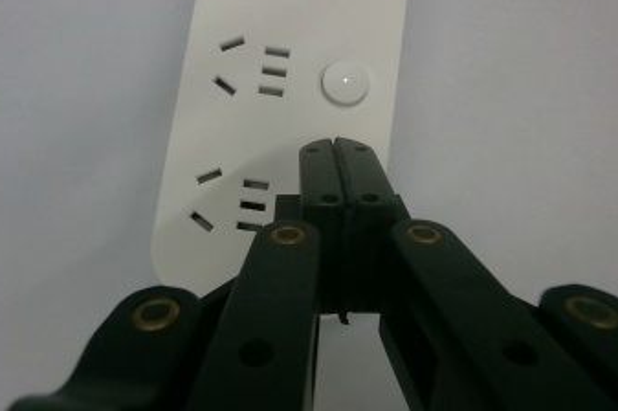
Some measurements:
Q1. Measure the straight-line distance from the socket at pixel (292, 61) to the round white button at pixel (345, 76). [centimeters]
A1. 1.8 cm

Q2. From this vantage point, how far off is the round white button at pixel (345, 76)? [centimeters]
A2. 13.0 cm

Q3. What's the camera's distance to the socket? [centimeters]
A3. 13.1 cm

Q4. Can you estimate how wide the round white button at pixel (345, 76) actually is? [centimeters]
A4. 1.5 cm

